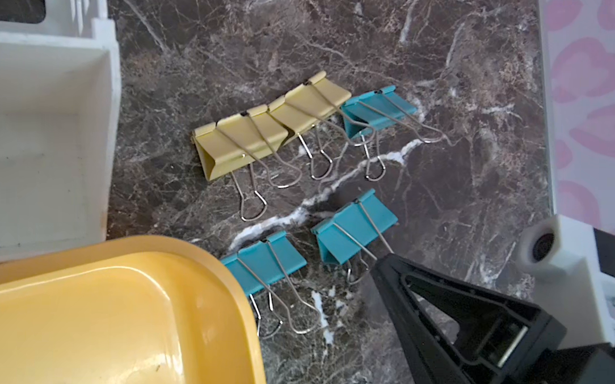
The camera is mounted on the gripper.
1. Find the depth of the teal clip at pixel x=353, y=226. [cm]
27 cm.
2. Find the depth of the spot at x=11, y=67. [cm]
10 cm.
3. Find the depth of the yellow storage box at pixel x=238, y=349. [cm]
16 cm.
4. Find the depth of the spot at x=460, y=274. [cm]
36 cm.
5. Find the depth of the spot at x=353, y=11. [cm]
29 cm.
6. Find the depth of the spot at x=575, y=151. [cm]
53 cm.
7. From the camera's point of view, is the spot at x=343, y=133 more than 60 cm away? Answer yes or no.
No.
